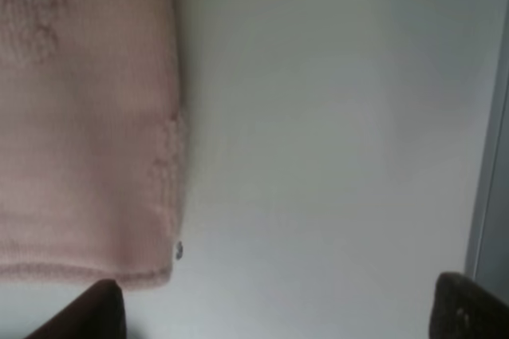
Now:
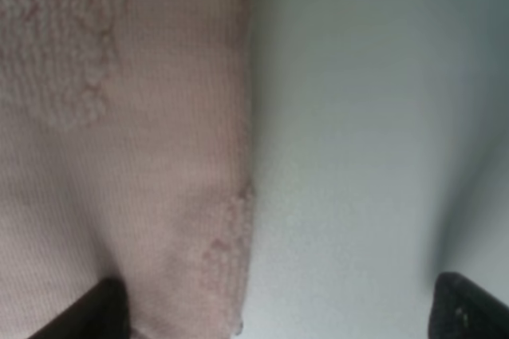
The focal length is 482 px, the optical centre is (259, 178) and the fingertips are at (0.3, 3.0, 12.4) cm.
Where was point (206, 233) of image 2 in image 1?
[147, 153]
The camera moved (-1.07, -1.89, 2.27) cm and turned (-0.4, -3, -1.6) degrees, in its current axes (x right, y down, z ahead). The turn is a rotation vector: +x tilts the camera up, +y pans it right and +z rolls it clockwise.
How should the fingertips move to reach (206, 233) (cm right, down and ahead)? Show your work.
In image 1: (147, 153)
Lens distortion: small
Corrected for the turn = (147, 153) rotated by (0.4, 3, 1.6) degrees = (174, 147)
Disparity in y = 147 - 233 = -86 px
Pixels from centre = 147 - 178 = -31 px
Depth = (focal length * move down - pixels from centre * move ahead) / disparity = (482 * (-1.89) - (-31) * 2.27) / (-86) = (-910.98 - (-70.37)) / (-86) = -840.61 / (-86) = 9.8 cm
Right of the camera = (x - centre x) * depth / focal length = (206 - 259) * 9.8 / 482 = -1.1 cm
Down from the camera = (y - centre y) * depth / focal length = (233 - 178) * 9.8 / 482 = 1.1 cm
Offset = (right, down, depth) - fingertips = (-1.1, 1.1, 9.8) - (0.3, 3.0, 12.4) = (-1.4, -1.9, -2.6) cm
Between the fingers? no
